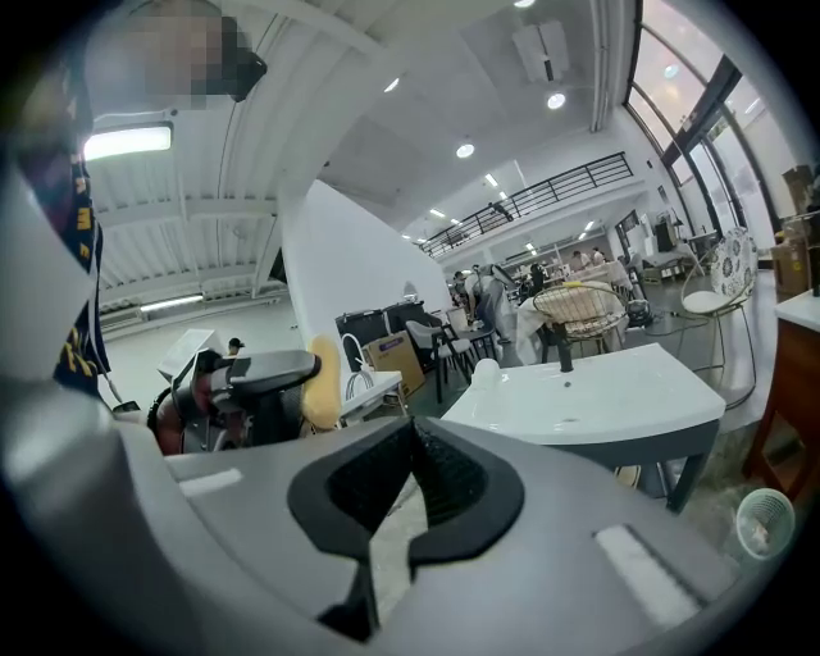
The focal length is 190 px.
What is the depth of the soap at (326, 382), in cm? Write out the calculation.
True size ≈ 3.1 cm
Edge pixels: (306, 382), (340, 382)
Size in pixels = 340 - 306 = 34 px
Depth = focal length * true size / size in pixels = 190 * 3.1 / 34 = 17.3 cm
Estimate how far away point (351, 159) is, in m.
4.125
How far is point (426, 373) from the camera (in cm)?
261.0
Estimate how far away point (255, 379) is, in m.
0.134
